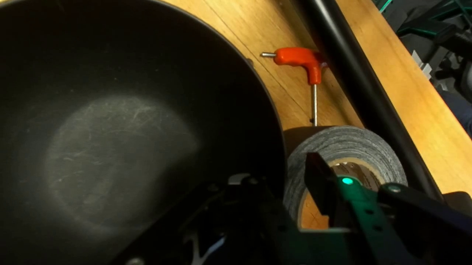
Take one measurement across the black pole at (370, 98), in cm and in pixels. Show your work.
True size ~ 2.7 cm
Endpoints: (354, 108), (384, 91)
Apparent size = sqrt((384 - 354)**2 + (108 - 91)**2) = 34 px
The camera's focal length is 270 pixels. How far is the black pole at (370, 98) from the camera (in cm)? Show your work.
Distance from the camera = focal length * true size / apparent size = 270 * 2.7 / 34 = 21.4 cm
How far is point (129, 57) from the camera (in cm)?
15.8
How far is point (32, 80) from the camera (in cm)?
14.5
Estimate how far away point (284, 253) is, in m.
0.074
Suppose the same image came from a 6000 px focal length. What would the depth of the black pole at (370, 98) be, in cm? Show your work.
Distance from the camera = focal length * true size / apparent size = 6000 * 2.7 / 34 = 476.5 cm
